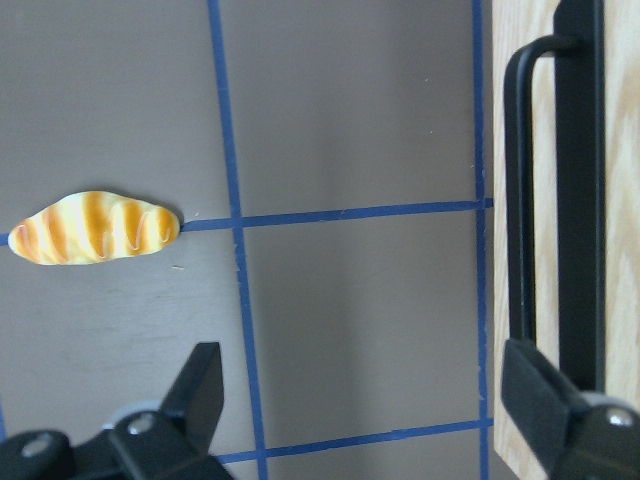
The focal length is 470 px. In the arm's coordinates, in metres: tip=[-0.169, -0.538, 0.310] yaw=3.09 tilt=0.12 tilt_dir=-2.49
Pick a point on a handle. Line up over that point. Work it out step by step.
Handle: pixel (520, 200)
Going straight down, the gripper lands at: (320, 239)
Error right in the picture ≈ 0.084 m
Error up in the picture ≈ 0.046 m
Picture right, in the arm's axes = (cos(yaw), sin(yaw)) = (cos(3.09), sin(3.09)) = (-0.999, 0.052)
Picture up, in the arm's axes = (-sin(yaw), cos(yaw)) = (-0.052, -0.999)
Move = error right × picture right + error up × picture up = 0.084 × (-0.999, 0.052) + 0.046 × (-0.052, -0.999) = (-0.086, -0.042) m
Goal = tip + move = (-0.169, -0.538) + (-0.086, -0.042) = (-0.255, -0.580) m
Distance to move = √((-0.086)² + (-0.042)²) = 0.096 m
Lined up to begin with (within 0.02 m)? 0.096 ≥ 0.02, so no
